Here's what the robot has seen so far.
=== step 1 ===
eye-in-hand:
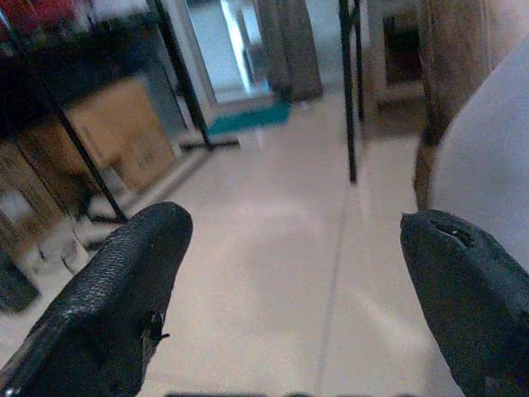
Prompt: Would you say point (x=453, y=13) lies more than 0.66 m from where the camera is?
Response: No

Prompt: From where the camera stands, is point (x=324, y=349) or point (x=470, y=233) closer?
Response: Point (x=470, y=233)

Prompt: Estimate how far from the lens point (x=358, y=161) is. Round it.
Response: 1.22 m

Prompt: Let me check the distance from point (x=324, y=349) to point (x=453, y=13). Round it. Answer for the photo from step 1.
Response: 0.61 m

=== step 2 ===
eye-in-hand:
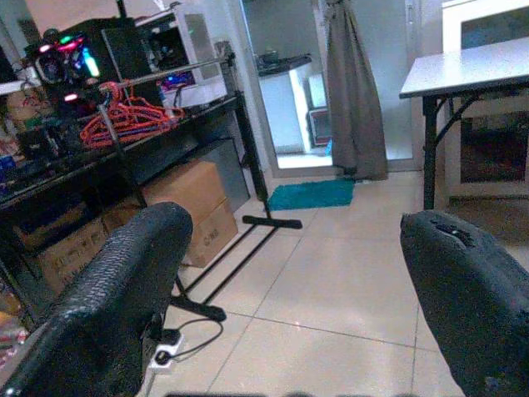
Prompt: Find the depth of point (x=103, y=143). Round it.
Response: 1.09 m

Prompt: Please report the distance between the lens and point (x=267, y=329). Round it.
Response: 1.10 m

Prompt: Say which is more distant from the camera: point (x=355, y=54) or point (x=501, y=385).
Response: Point (x=355, y=54)

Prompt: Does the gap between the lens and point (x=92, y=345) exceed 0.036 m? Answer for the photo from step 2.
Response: Yes

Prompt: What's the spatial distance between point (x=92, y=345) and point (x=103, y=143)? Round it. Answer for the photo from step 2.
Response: 1.15 m

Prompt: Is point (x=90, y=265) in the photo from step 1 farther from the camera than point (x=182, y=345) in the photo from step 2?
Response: No

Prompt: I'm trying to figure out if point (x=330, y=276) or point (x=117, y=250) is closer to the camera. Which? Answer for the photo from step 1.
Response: Point (x=117, y=250)

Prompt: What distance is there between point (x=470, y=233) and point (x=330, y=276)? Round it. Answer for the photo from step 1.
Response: 0.78 m

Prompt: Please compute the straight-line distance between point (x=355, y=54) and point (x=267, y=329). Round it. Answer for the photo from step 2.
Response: 1.21 m

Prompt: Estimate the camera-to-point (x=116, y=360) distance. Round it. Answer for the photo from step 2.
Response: 0.06 m

